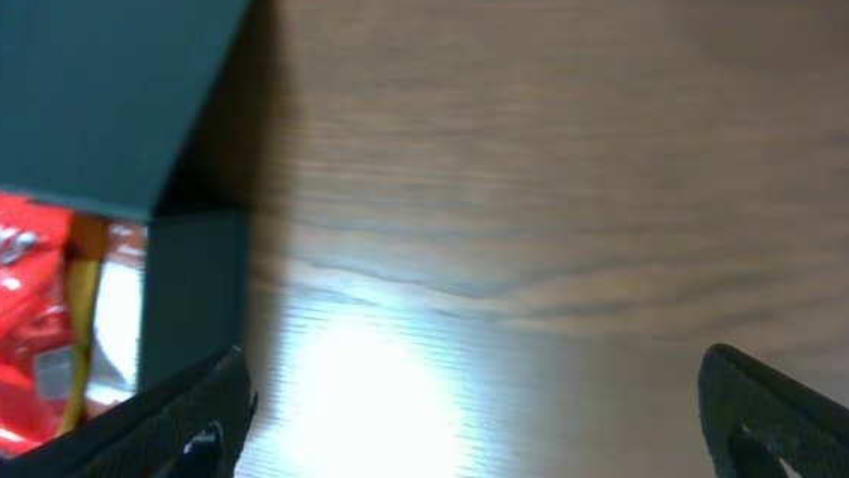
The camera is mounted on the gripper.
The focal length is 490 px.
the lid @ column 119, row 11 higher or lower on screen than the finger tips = higher
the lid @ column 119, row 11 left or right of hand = left
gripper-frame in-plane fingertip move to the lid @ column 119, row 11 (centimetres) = 20.6 to the left; 5.7 up
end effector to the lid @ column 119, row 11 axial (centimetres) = 23.1
